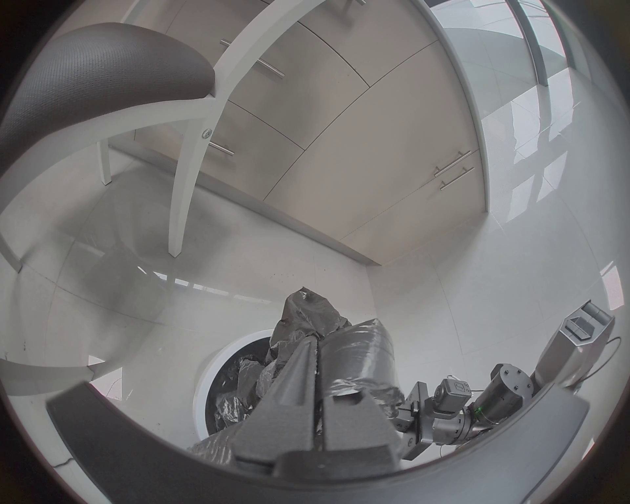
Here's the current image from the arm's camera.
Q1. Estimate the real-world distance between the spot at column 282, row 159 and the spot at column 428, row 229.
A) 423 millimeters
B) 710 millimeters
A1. B) 710 millimeters

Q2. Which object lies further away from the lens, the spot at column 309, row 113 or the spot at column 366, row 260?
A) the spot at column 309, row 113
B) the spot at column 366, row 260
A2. B) the spot at column 366, row 260

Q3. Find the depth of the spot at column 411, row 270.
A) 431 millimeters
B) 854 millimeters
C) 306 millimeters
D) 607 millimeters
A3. B) 854 millimeters

